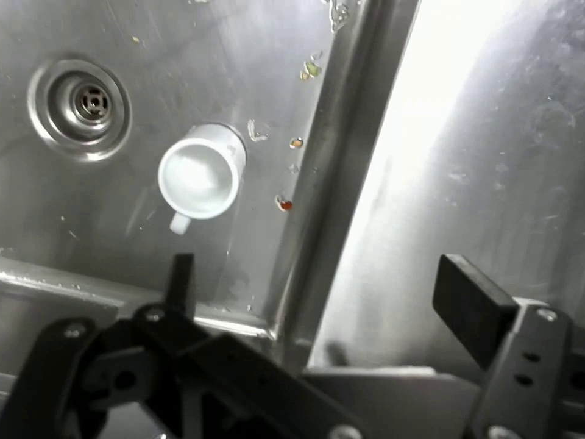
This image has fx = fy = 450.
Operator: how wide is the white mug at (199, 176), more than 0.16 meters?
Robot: no
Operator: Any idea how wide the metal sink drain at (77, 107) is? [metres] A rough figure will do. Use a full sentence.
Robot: Side to side, the width of the metal sink drain at (77, 107) is about 0.13 meters.
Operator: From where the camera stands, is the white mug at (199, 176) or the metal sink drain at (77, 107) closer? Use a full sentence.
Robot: Of the white mug at (199, 176) and the metal sink drain at (77, 107), the lower depth value goes to the white mug.
